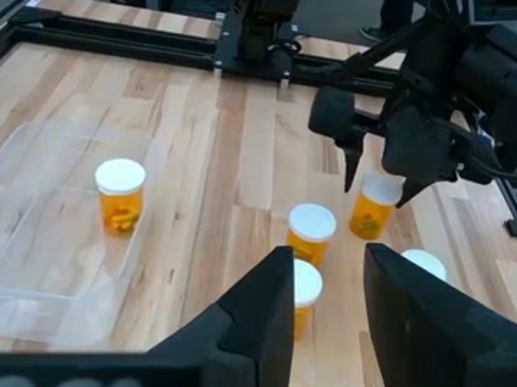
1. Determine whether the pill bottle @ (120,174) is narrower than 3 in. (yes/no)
yes
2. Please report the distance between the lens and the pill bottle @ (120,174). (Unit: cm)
43.7 cm or so.
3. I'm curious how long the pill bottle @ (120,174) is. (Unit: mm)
Estimated 77 mm.
